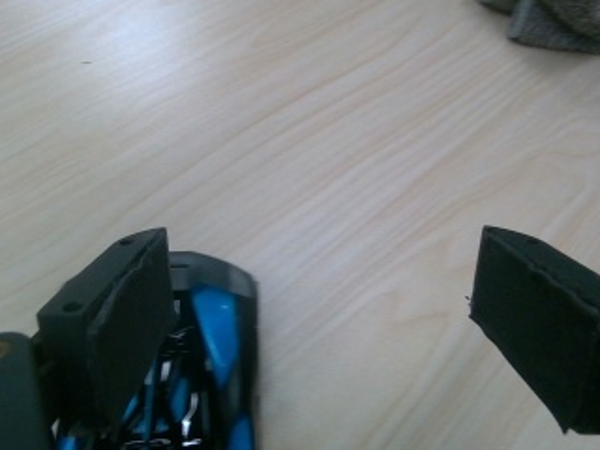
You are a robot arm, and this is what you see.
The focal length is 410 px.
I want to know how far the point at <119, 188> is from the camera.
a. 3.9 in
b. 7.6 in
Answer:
b
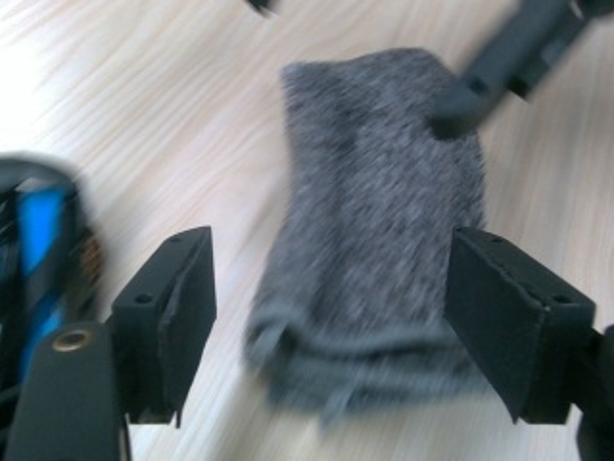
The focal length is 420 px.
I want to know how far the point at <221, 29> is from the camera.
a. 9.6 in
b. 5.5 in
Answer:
a
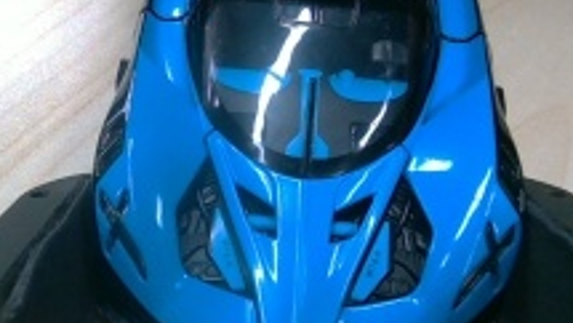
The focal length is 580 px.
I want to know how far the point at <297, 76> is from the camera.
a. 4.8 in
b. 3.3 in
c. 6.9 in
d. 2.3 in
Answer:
b
